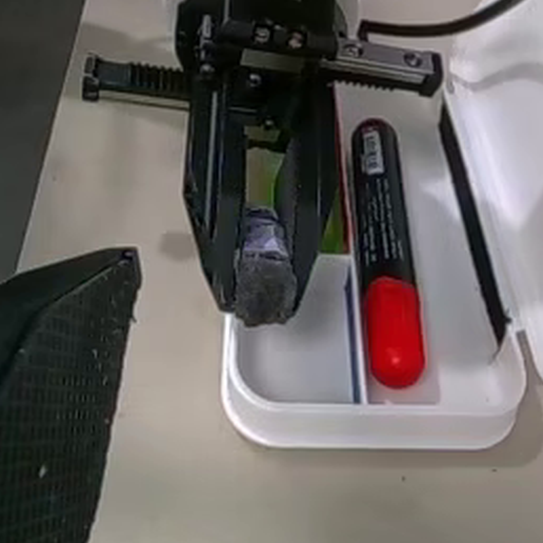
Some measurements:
- Compute the depth of the red marker in camera coordinates. (in inches)
- Roughly 10.0 inches
- Give me the width of the red marker, please. (in inches)
- Roughly 0.7 inches
